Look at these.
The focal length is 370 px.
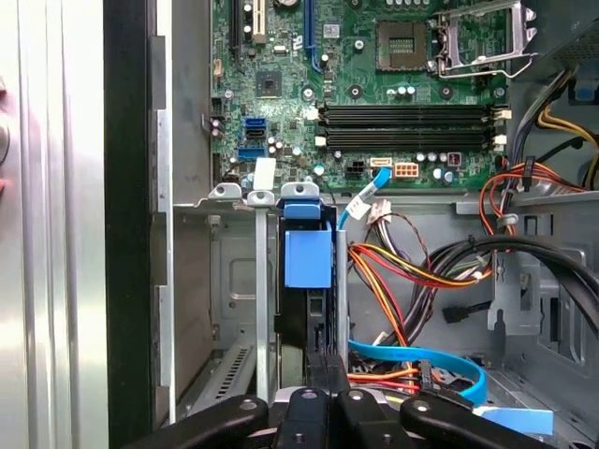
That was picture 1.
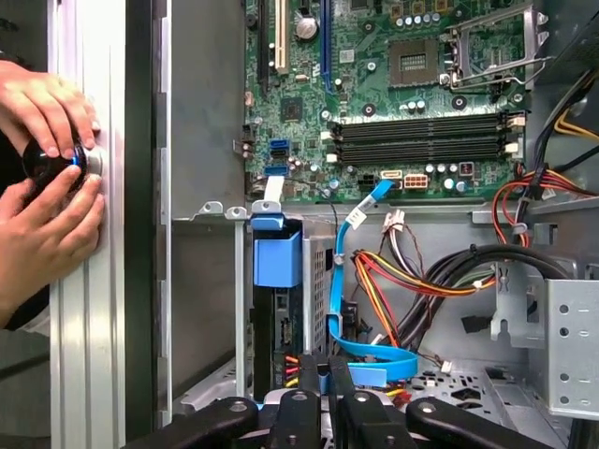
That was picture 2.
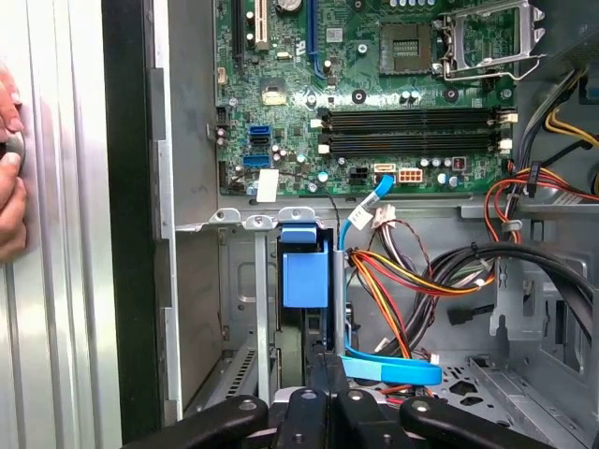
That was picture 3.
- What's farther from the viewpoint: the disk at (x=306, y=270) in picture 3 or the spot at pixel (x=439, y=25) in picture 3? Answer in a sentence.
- Between the disk at (x=306, y=270) in picture 3 and the spot at pixel (x=439, y=25) in picture 3, the greater distance from the camera belongs to the spot at pixel (x=439, y=25) in picture 3.
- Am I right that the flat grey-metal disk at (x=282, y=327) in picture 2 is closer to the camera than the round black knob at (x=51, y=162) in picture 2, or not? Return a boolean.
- True
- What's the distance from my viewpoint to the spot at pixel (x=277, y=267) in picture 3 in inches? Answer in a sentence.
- The spot at pixel (x=277, y=267) in picture 3 is at a depth of 7.0 inches.
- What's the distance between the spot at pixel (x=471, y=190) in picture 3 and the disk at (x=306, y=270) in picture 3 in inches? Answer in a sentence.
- The vector from the spot at pixel (x=471, y=190) in picture 3 to the disk at (x=306, y=270) in picture 3 has a length of 7.7 inches.
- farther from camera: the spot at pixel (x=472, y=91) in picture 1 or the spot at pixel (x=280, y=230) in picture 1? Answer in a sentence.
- Of the two, the spot at pixel (x=472, y=91) in picture 1 and the spot at pixel (x=280, y=230) in picture 1, the farther is the spot at pixel (x=472, y=91) in picture 1.
